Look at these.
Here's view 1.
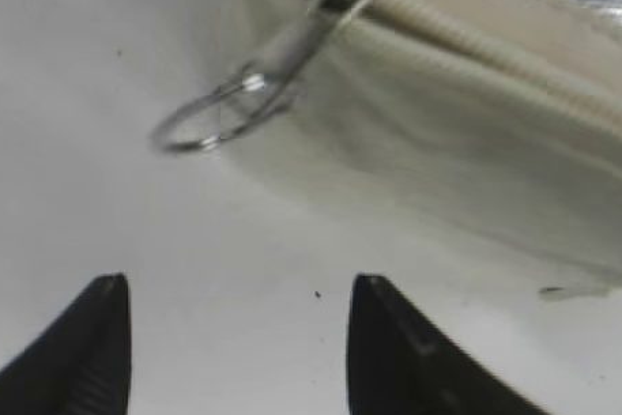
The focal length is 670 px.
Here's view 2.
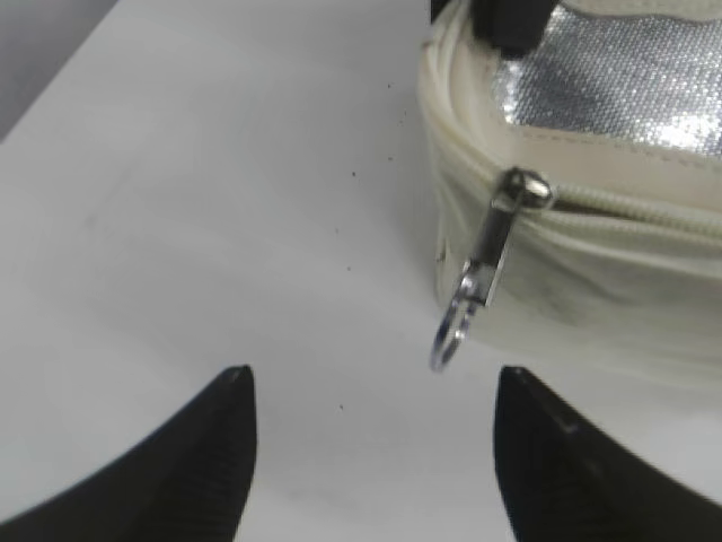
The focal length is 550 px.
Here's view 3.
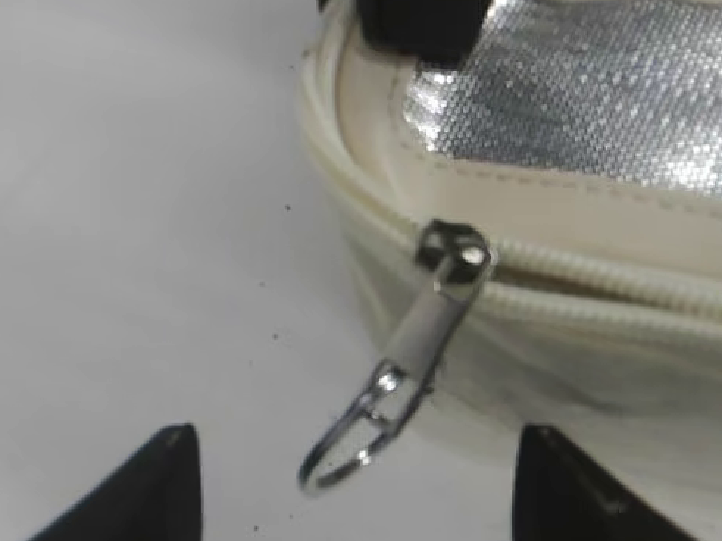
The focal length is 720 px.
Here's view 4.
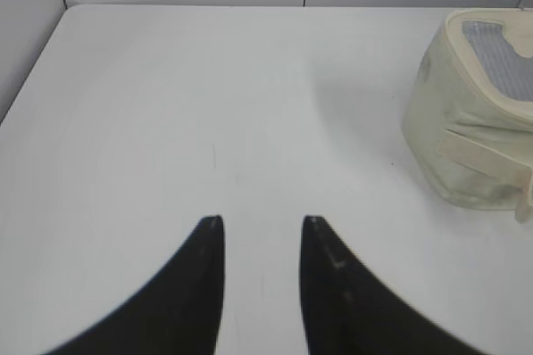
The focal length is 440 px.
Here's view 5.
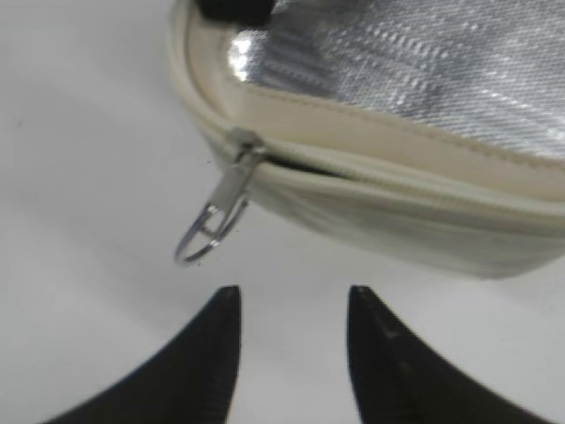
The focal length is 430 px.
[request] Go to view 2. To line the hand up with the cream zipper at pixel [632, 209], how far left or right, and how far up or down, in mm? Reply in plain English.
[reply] Needs 53 mm to the right and 43 mm up to point at the cream zipper at pixel [632, 209].
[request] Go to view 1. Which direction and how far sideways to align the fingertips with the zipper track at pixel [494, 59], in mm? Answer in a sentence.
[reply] I'd say 41 mm to the right.
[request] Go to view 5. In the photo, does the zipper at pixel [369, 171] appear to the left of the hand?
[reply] No.
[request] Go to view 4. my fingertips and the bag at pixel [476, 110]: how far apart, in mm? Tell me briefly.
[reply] roughly 316 mm
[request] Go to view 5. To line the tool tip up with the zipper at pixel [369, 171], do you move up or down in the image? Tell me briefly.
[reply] Up.
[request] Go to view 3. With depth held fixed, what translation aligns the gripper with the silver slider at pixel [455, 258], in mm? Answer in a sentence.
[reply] The move is 14 mm to the right and 42 mm up.
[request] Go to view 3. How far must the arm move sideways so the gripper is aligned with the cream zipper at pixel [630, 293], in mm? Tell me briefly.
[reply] 37 mm to the right.
